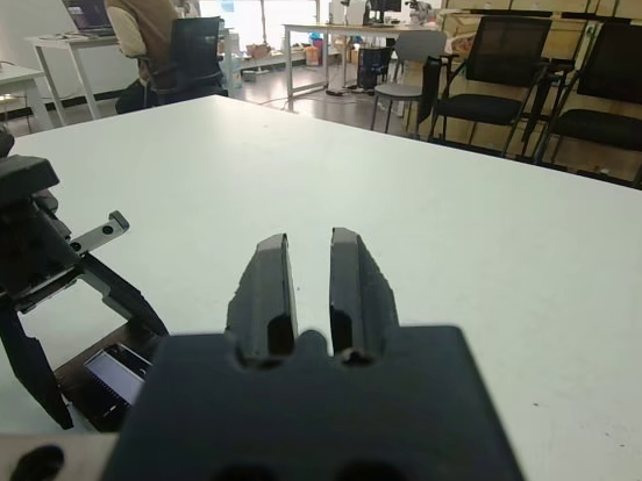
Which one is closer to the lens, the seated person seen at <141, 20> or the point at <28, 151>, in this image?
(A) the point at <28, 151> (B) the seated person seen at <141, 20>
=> A
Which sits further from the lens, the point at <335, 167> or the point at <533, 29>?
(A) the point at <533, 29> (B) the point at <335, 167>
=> A
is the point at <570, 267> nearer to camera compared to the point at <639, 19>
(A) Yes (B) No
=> A
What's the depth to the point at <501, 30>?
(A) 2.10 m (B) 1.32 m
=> A
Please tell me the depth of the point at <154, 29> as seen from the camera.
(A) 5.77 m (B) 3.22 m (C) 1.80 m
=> C
